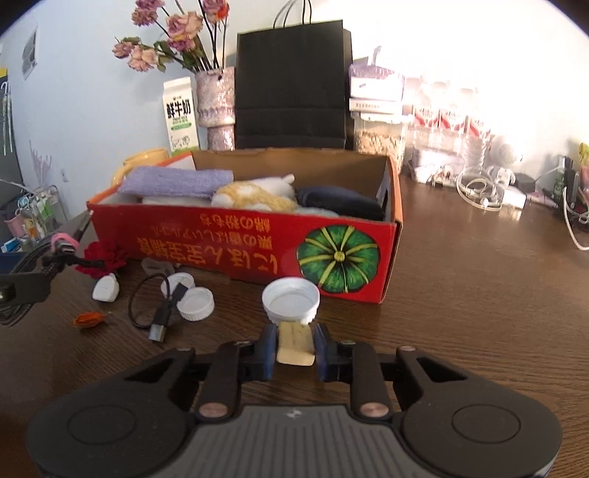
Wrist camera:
Is the spot at (204,243) located more distant from the camera compared to the spot at (395,141)? Answer: nope
Could you figure out which of the spot at (308,250) and the spot at (425,125) is farther away? Tell me briefly. Answer: The spot at (425,125), by depth.
Is the spot at (204,164) less than 60 cm from the camera? Answer: yep
Checking: how far is the spot at (355,332) from my camera right now? Round it. Tell me briefly. Answer: 19 cm.
How far is the spot at (204,112) from where the picture was taken? Round it. Tell me briefly. Answer: Estimated at 56 cm.
